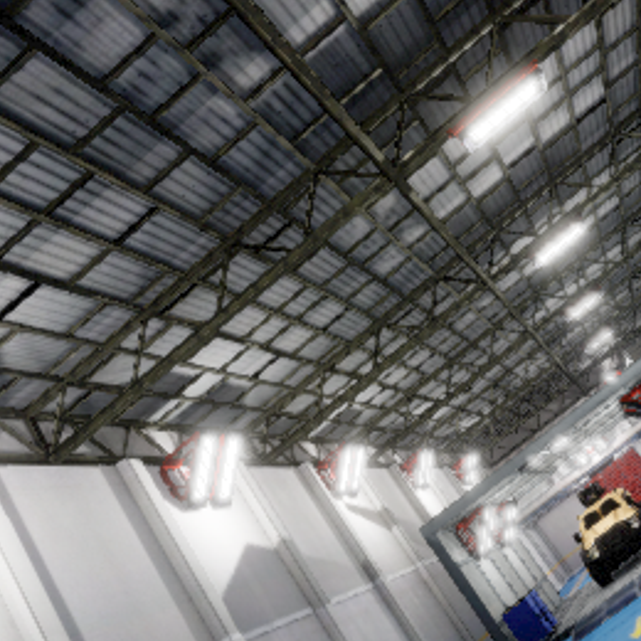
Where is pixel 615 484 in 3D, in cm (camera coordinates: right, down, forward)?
(1791, 996, 4520)

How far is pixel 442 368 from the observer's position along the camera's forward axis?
27.4m

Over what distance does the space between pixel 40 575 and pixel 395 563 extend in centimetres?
1374

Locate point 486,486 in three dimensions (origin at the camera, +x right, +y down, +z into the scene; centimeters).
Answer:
(462, 456, 2094)

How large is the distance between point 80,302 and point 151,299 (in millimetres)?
1340

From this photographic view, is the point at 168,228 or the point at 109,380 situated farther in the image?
the point at 109,380

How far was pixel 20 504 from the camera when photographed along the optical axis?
1295cm

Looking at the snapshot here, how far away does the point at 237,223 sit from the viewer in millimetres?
13530

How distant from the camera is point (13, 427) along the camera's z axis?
14237mm

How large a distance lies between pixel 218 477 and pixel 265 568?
2.23 metres

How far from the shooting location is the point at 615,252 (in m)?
28.5

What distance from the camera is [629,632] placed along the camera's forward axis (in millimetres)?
13732

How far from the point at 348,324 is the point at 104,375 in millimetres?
6477

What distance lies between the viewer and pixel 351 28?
36.5 feet

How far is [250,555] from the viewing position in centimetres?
1727

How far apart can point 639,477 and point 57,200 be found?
138 ft

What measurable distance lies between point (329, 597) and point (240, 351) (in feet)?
20.8

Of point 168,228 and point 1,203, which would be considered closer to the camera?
point 1,203

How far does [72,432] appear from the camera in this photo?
15.5 meters

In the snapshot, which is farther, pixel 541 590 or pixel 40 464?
pixel 541 590

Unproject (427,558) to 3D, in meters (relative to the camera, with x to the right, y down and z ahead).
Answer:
(3.79, 8.16, 26.49)

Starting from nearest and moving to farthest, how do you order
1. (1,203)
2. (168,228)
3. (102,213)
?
(1,203) → (102,213) → (168,228)

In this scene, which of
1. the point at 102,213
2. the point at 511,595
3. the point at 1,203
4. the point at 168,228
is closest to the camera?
the point at 1,203
